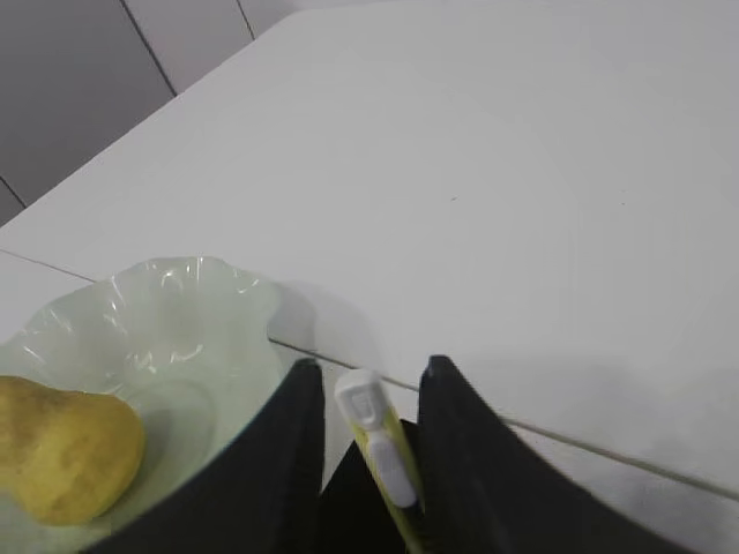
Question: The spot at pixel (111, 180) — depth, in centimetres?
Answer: 66 centimetres, roughly.

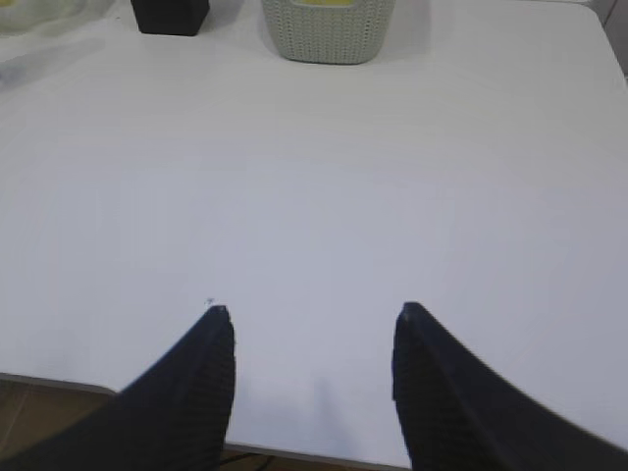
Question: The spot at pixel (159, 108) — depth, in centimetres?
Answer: 52 centimetres, roughly.

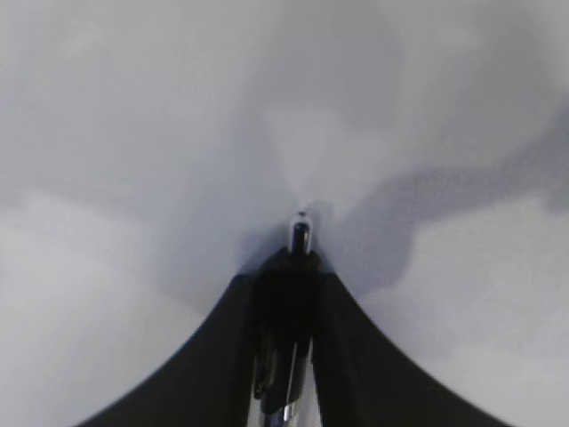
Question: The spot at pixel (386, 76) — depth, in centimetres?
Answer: 9 centimetres, roughly.

